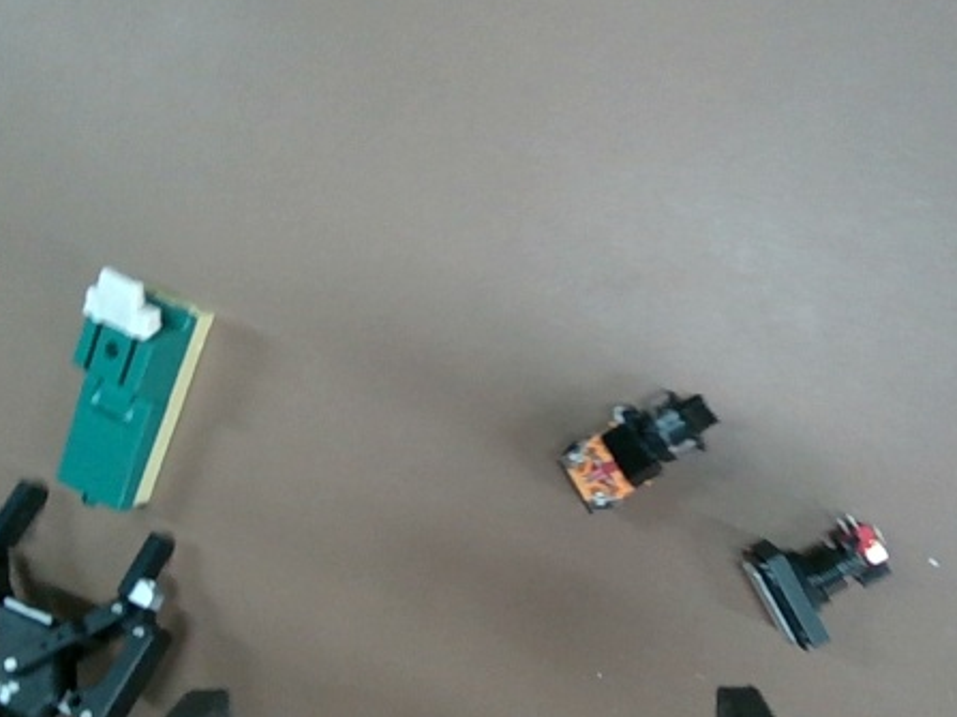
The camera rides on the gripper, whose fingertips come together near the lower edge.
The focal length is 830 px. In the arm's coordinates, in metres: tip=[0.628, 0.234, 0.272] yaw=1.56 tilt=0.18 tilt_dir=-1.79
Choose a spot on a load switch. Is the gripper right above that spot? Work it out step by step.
Load switch: pixel (125, 401)
Going straight down, the gripper lands at: (590, 492)
Gap right in the image ≈ -0.252 m
Gap up in the image ≈ 0.047 m
Image right, in the arm's axes = (cos(yaw), sin(yaw)) = (cos(1.56), sin(1.56)) = (0.011, 1.000)
Image up, in the arm's axes = (-sin(yaw), cos(yaw)) = (-1.000, 0.011)
Move = gap right · image right + gap up · image up = -0.252 · (0.011, 1.000) + 0.047 · (-1.000, 0.011) = (-0.050, -0.251) m
Goal = tip + move = (0.628, 0.234) + (-0.050, -0.251) = (0.578, -0.017) m
Distance to move = √((-0.050)² + (-0.251)²) = 0.256 m
Lined up (within 0.02 m)? 0.256 ≥ 0.02, so no
